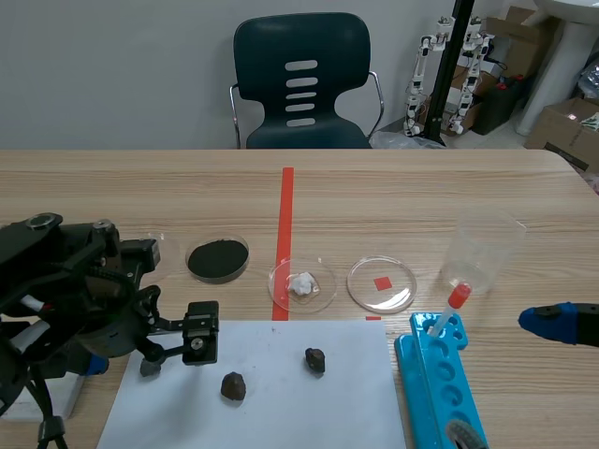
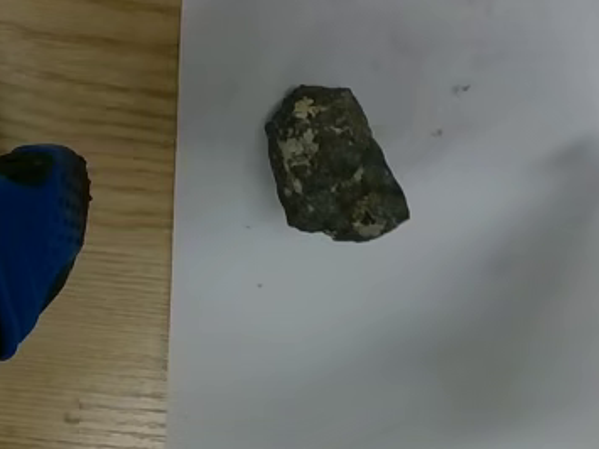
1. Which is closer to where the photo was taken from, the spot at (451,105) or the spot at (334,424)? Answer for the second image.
Between the spot at (451,105) and the spot at (334,424), the one closer to the camera is the spot at (451,105).
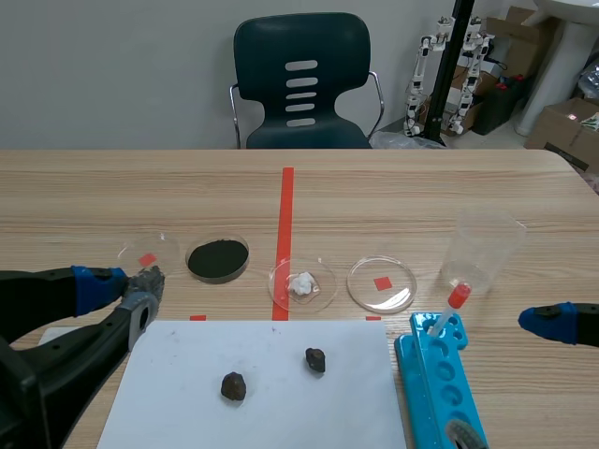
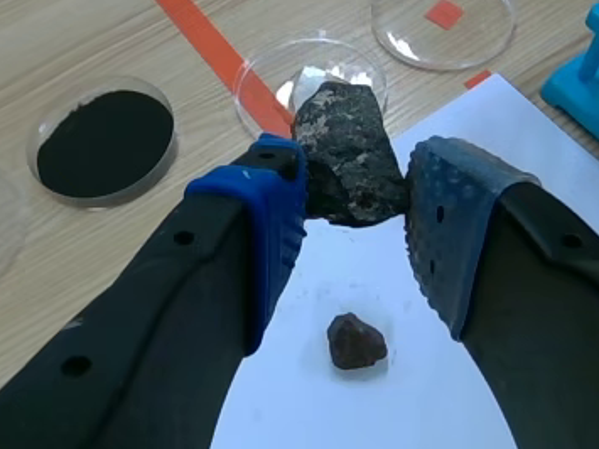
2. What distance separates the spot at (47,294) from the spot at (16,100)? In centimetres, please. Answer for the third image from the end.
From the spot at (47,294) to the spot at (16,100) it is 4.2 centimeters.
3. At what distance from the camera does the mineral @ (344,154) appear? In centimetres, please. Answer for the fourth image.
The distance from the camera to the mineral @ (344,154) is 15.7 centimeters.
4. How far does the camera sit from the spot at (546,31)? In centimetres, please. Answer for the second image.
The depth at the spot at (546,31) is 11.2 centimeters.
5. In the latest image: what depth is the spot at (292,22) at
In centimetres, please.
The camera sees the spot at (292,22) at a depth of 42.8 centimeters.
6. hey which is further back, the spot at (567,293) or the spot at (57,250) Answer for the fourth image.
Comparing the spot at (567,293) with the spot at (57,250), the object at greater depth is the spot at (57,250).
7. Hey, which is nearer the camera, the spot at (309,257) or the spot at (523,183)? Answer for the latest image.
Depth-wise, of the spot at (309,257) and the spot at (523,183), the nearer is the spot at (523,183).
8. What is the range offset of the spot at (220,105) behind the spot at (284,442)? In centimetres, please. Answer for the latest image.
Along the optical axis, the spot at (220,105) is offset behind the spot at (284,442) by 9.4 centimeters.
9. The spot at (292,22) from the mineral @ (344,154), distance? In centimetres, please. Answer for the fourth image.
Straight-line distance, the spot at (292,22) to the mineral @ (344,154): 29.5 centimeters.
